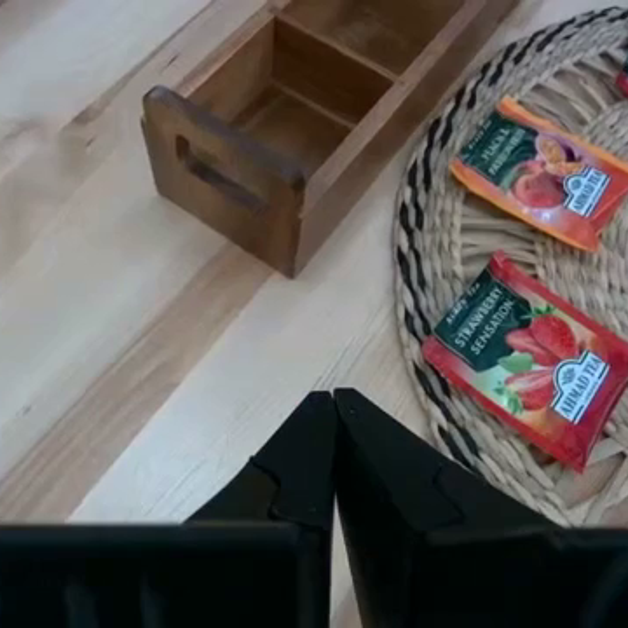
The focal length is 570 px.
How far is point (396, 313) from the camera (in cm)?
24.8
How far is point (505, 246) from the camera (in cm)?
25.9
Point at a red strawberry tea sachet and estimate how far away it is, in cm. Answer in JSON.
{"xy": [538, 363], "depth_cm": 23.2}
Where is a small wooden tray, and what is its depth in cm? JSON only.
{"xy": [278, 129], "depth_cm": 27.7}
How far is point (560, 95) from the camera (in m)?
0.297
